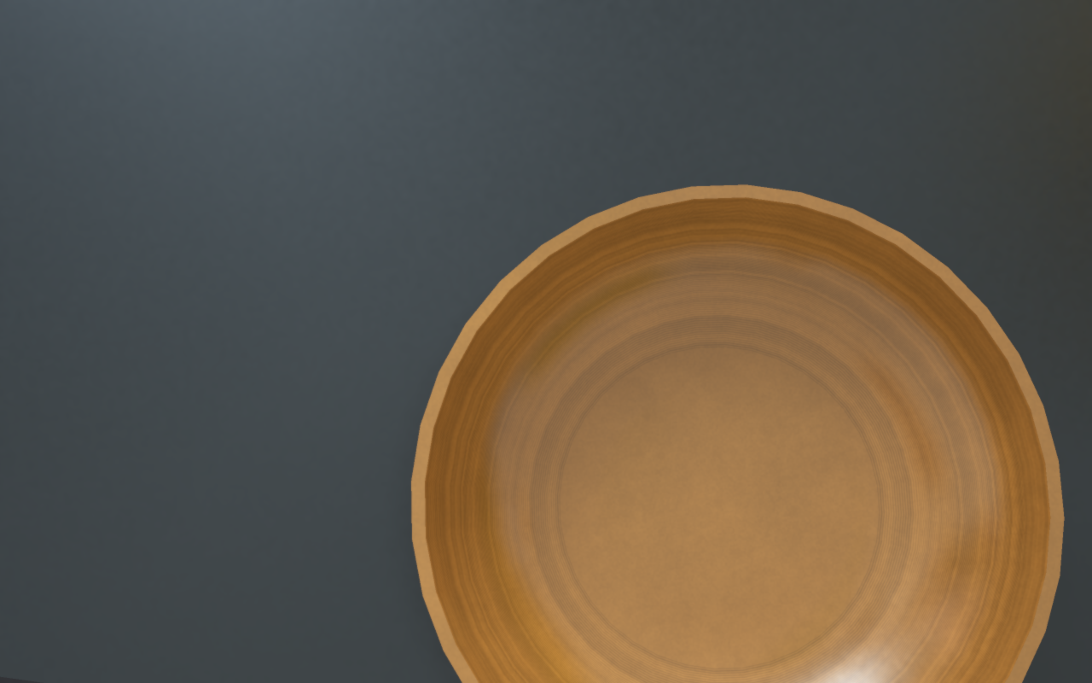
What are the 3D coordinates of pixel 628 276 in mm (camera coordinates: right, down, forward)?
(20, -16, 300)

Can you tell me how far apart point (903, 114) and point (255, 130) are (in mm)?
168

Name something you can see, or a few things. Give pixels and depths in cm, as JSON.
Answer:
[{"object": "bowl", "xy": [735, 459], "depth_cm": 30.5}]

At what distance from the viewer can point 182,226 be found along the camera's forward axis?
32.0 centimetres

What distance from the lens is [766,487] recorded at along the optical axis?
30.4cm

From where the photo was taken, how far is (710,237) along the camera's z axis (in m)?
0.297

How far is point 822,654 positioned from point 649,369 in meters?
0.079

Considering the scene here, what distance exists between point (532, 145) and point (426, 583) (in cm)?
11.7

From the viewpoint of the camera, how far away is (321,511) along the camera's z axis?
30.8 centimetres

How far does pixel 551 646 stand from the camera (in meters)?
0.291

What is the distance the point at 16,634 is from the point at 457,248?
0.143 metres

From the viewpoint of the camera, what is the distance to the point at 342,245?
31.9 centimetres

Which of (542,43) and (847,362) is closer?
(847,362)

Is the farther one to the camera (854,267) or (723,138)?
(723,138)

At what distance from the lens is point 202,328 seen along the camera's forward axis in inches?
12.41

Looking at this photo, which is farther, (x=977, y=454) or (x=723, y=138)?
(x=723, y=138)

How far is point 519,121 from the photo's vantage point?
1.063 feet

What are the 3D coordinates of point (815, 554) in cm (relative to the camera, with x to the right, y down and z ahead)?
(6.5, 5.1, 30.2)
